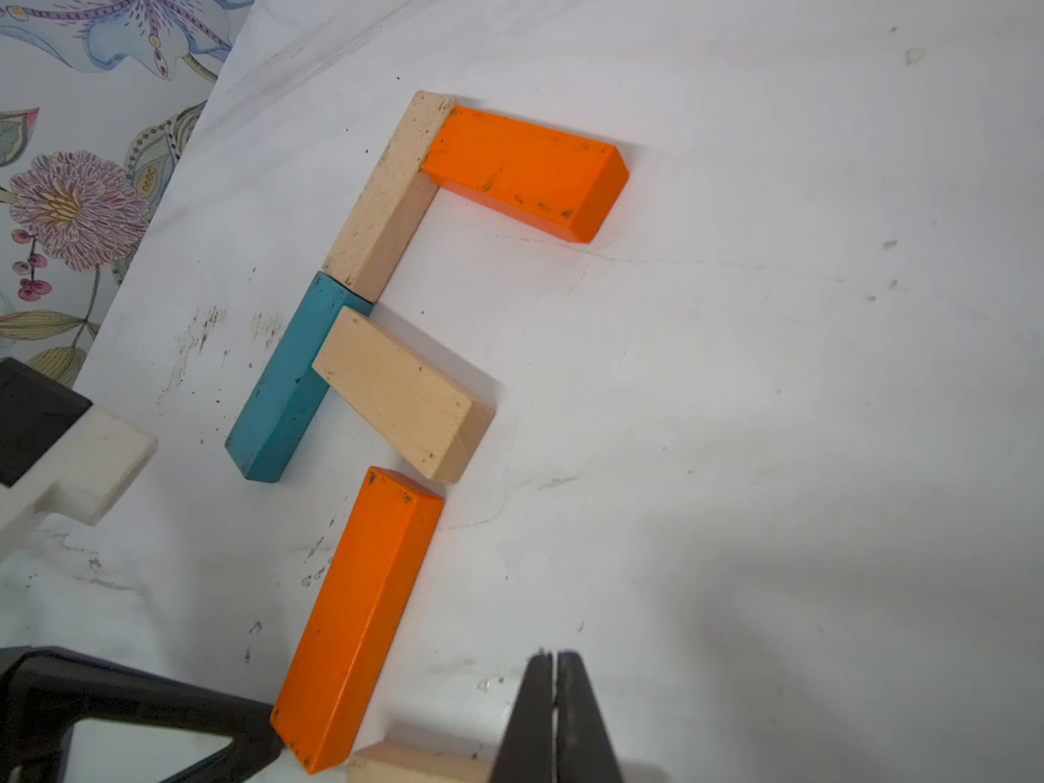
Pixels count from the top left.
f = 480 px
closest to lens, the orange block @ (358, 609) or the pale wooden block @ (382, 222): the orange block
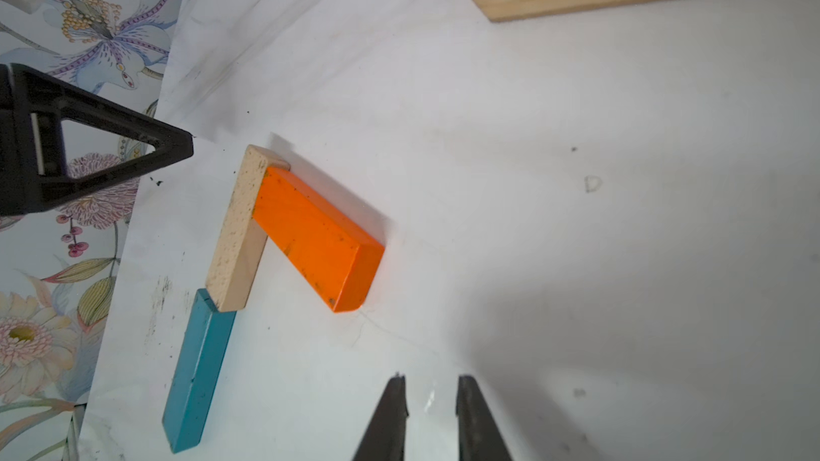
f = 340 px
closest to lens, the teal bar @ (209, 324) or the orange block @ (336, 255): the orange block
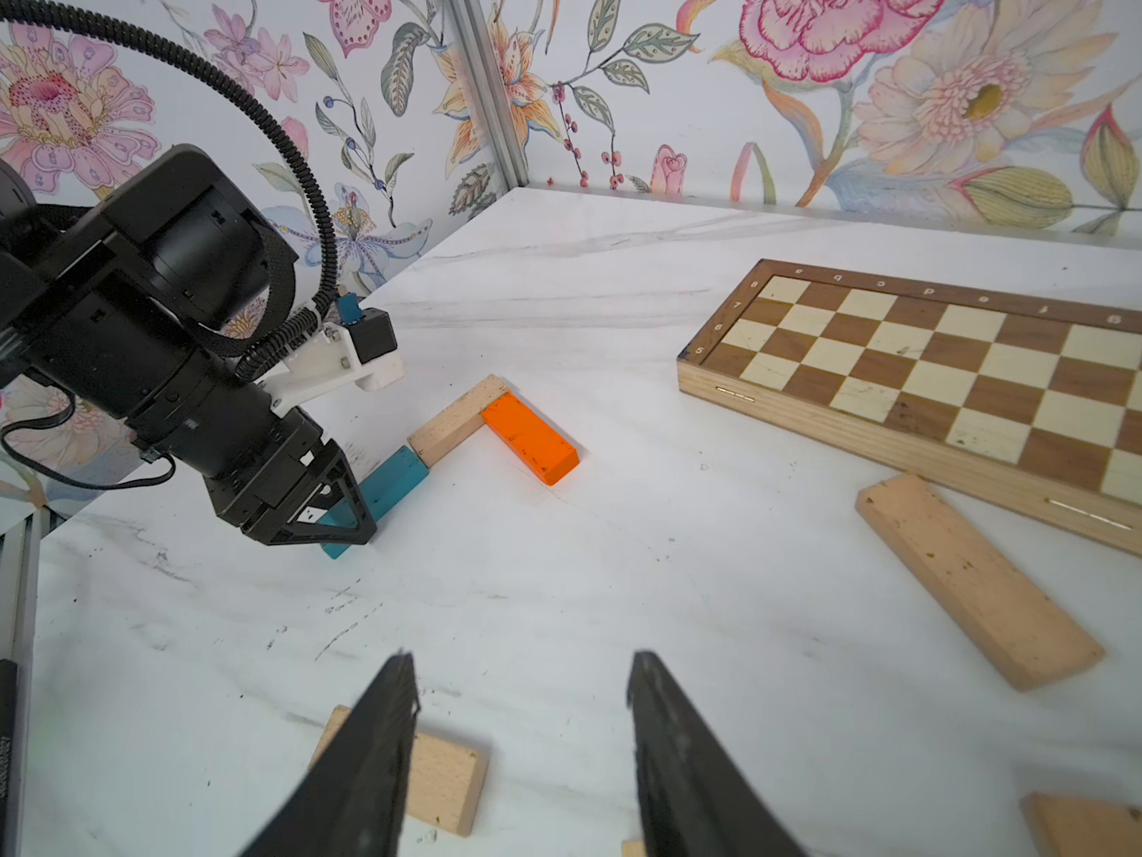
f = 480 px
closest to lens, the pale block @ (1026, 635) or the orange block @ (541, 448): the pale block
